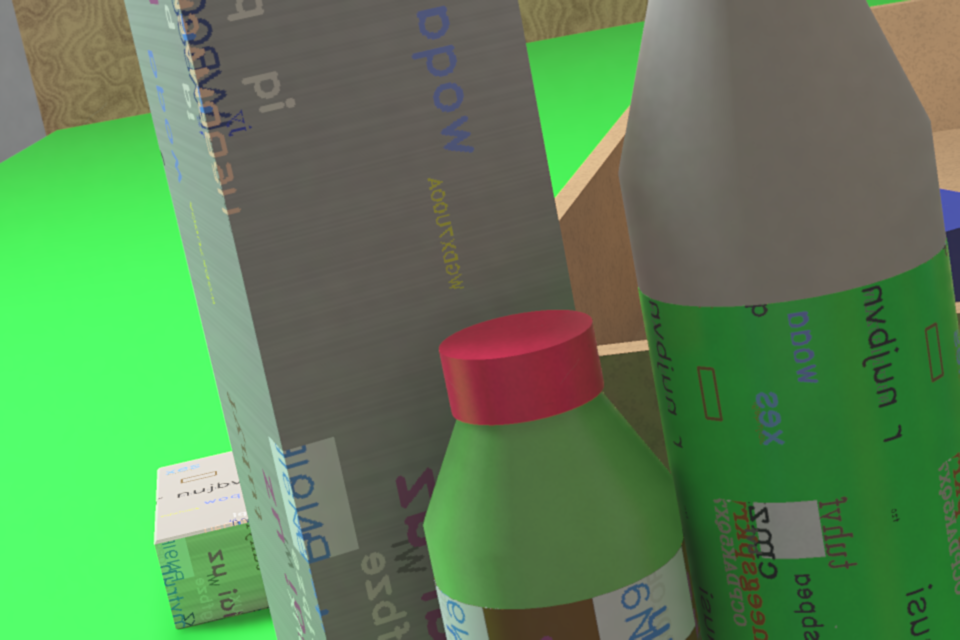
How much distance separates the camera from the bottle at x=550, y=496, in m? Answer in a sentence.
By my estimate, the bottle at x=550, y=496 is 0.344 m from the camera.

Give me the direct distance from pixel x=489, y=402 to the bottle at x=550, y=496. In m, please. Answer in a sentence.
The actual distance between pixel x=489, y=402 and the bottle at x=550, y=496 is close to 0.021 m.

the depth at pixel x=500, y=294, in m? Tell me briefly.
Pixel x=500, y=294 sits 0.385 m from the camera.

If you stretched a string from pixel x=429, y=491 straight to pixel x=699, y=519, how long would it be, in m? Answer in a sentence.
In the real scene, pixel x=429, y=491 and pixel x=699, y=519 are separated by 0.059 m, point to point.

